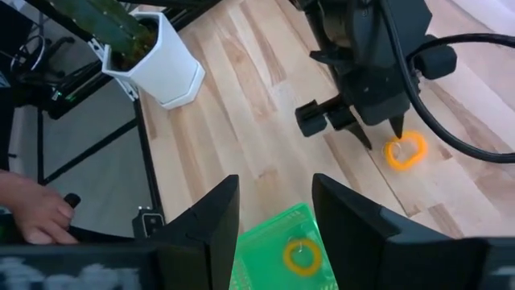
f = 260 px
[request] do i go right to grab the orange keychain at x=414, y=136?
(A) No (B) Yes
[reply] (B) Yes
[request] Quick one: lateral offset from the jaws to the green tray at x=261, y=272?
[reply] 0.002 m to the left
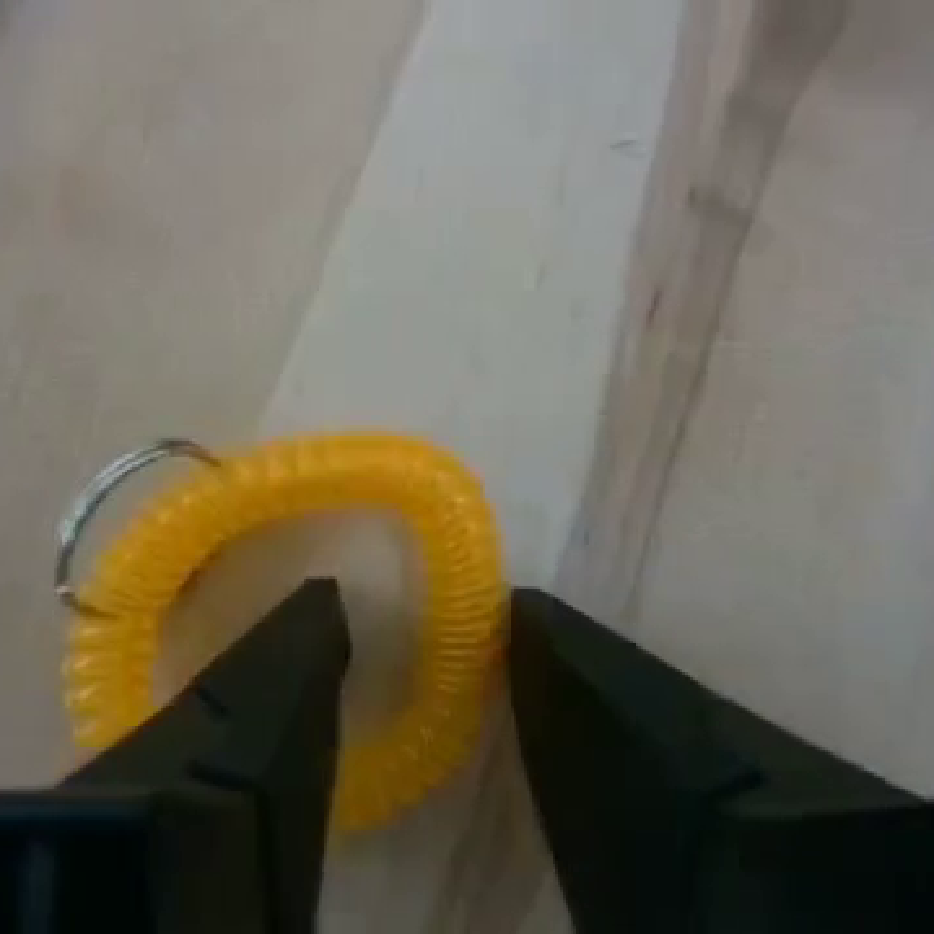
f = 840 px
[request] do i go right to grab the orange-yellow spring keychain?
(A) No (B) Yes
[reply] (A) No
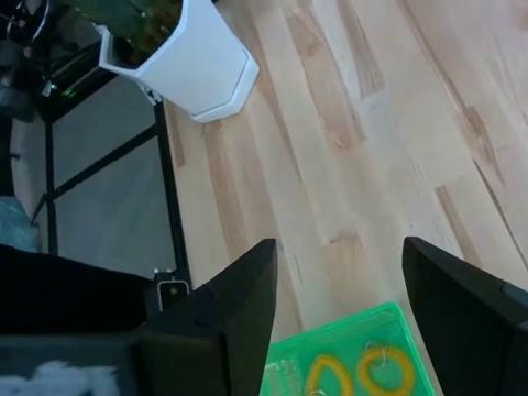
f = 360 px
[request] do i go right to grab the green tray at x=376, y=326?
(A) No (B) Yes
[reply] (B) Yes
